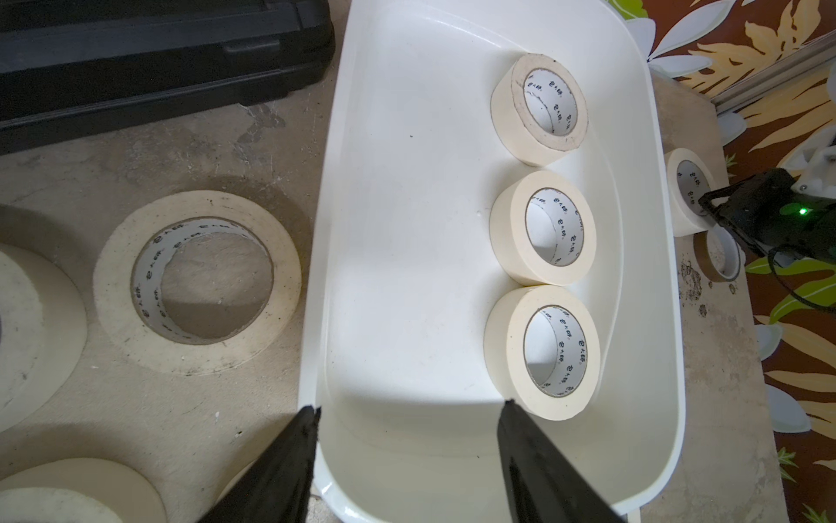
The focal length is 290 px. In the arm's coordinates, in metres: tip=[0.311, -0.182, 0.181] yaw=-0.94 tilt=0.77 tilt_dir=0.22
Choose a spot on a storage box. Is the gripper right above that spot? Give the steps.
Storage box: at (407, 225)
Going straight down, the gripper lands at: (344, 366)
Gap right in the image ≈ 0.054 m
Gap up in the image ≈ 0.120 m
Image right, in the arm's axes = (cos(yaw), sin(yaw)) = (cos(-0.94), sin(-0.94)) = (0.590, -0.808)
Image up, in the arm's axes = (-sin(yaw), cos(yaw)) = (0.808, 0.590)
Move = gap right × image right + gap up × image up = 0.054 × (0.590, -0.808) + 0.120 × (0.808, 0.590) = (0.129, 0.027) m
Goal = tip + move = (0.311, -0.182) + (0.129, 0.027) = (0.440, -0.155) m
Length of the move = √(0.129² + 0.027²) = 0.132 m
Lined up (within 0.02 m)? 0.132 ≥ 0.02, so no
